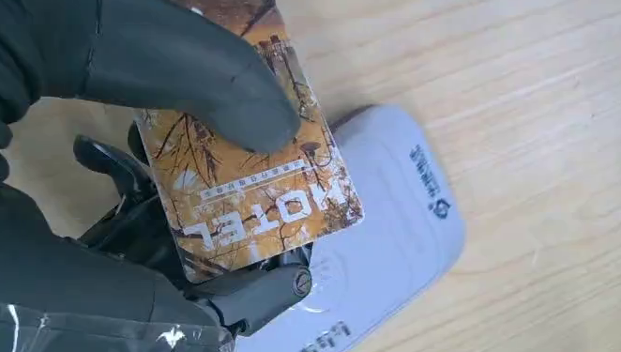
distance from camera to the card at pixel <256, 171>? Use a full sentence.
The distance from the camera to the card at pixel <256, 171> is 4.9 in.
Can you tell me which is farther away, the reader at pixel <378, 265> or the spot at pixel <583, 22>? Use a full sentence.
Between the reader at pixel <378, 265> and the spot at pixel <583, 22>, the greater distance from the camera belongs to the spot at pixel <583, 22>.
What's the depth of the spot at pixel <332, 23> in this frame? Use a full sentence.
Relative to the camera, the spot at pixel <332, 23> sits at a depth of 7.4 in.
what depth is the spot at pixel <414, 47> at
Use a full sentence.
The spot at pixel <414, 47> is at a depth of 8.0 in.
how far away is the spot at pixel <298, 21> from the camera in this shot
Use a full sentence.
The spot at pixel <298, 21> has a depth from the camera of 7.2 in.
Say the depth of the spot at pixel <398, 10>. Use a full sentence.
The camera sees the spot at pixel <398, 10> at a depth of 7.8 in.
